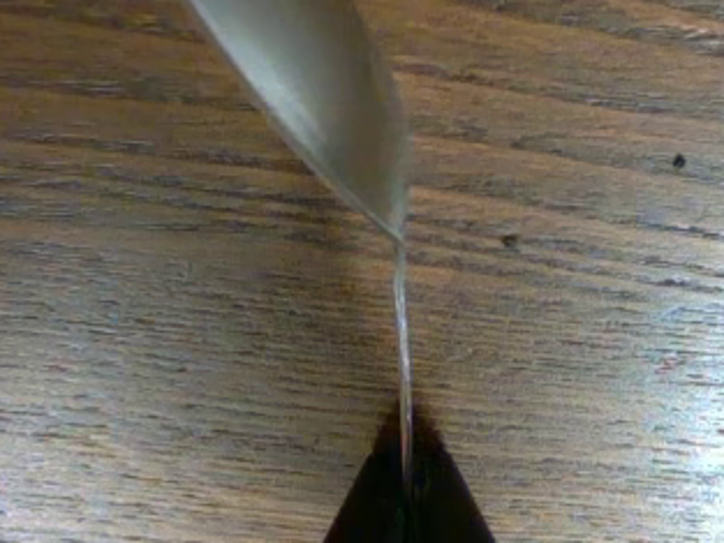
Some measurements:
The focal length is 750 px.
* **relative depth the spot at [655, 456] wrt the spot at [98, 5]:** 2.2 cm
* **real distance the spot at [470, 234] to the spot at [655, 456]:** 4.0 cm
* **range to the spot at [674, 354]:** 8.6 cm
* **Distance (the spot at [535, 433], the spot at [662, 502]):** 2.1 cm
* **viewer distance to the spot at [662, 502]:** 9.8 cm
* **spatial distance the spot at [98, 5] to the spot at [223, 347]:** 4.0 cm
